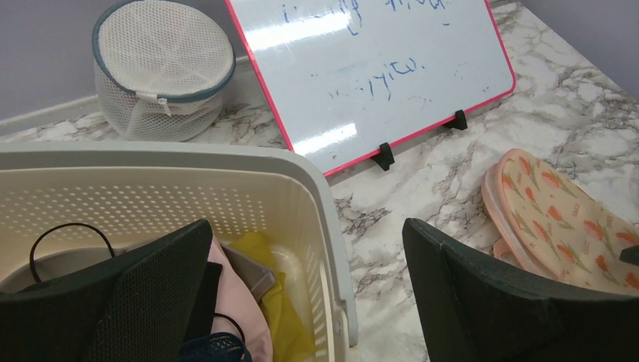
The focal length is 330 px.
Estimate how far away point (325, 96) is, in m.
0.436
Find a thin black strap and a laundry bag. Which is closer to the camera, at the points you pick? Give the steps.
Thin black strap: pixel (71, 224), depth ≈ 31.1 cm
Laundry bag: pixel (163, 50), depth ≈ 40.9 cm
Compare the depths: 31.1 < 40.9
Closer to the camera: thin black strap
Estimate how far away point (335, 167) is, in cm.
43.4
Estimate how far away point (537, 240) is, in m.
0.396
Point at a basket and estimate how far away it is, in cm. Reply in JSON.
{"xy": [132, 188], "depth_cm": 28.2}
